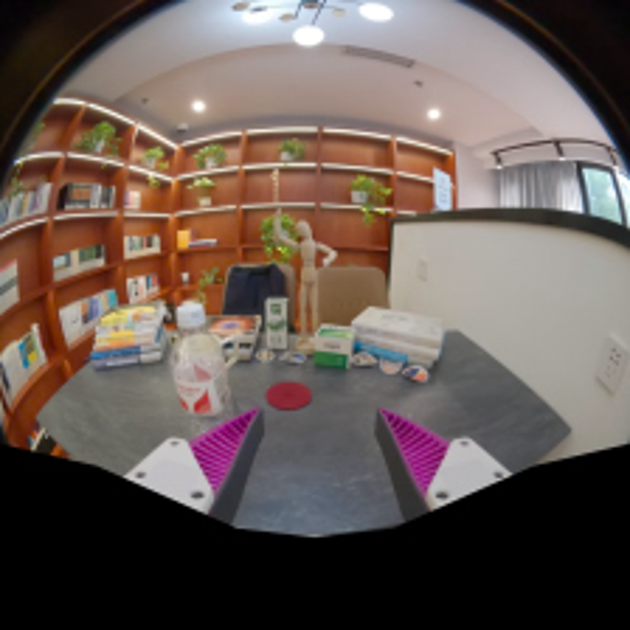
### Say how much deeper the blue chair at (254, 288) sits than the flat red round disc at (291, 397). (in cm)
by 74.7 cm

### delta depth the surface at (113, 254) vs the grey table at (310, 465) (cm)?
Looks like 116.6 cm.

### Quick one: depth of the white box at (397, 338) (cm)?
Looks like 56.8 cm.

